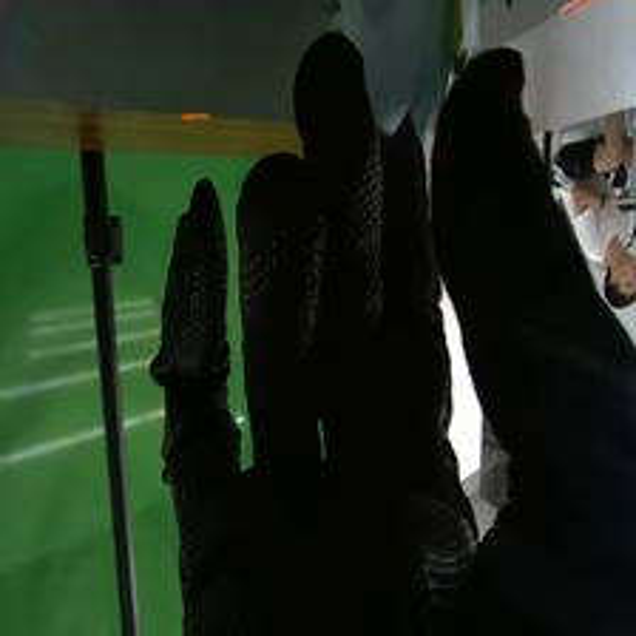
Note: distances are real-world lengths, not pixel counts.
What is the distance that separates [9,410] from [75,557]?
348 millimetres

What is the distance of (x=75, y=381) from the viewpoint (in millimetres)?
1075

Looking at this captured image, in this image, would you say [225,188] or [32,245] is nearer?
[32,245]

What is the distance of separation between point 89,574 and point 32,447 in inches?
12.50

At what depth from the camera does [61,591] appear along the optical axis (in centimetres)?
108.8

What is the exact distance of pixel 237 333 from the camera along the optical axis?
4.212 feet

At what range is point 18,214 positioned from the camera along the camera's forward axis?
96.8 centimetres

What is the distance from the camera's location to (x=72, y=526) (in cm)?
109.7

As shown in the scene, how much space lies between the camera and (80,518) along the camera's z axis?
1108mm

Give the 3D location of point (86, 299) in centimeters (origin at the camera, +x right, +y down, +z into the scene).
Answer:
(-79.2, -3.1, 107.4)

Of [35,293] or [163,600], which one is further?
[163,600]

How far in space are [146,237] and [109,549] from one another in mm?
654

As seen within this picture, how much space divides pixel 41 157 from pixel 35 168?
25mm

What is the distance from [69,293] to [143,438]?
370mm

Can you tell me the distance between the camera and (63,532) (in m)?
1.085

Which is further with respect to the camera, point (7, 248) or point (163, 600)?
point (163, 600)

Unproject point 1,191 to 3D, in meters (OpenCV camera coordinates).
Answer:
(-0.949, -0.207, 0.947)

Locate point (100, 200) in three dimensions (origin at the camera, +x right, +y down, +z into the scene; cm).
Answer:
(-23.9, -7.1, 34.5)

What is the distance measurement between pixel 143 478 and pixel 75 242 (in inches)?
20.63

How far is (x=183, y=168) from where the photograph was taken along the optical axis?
119.3 cm

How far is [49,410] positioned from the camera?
3.423ft
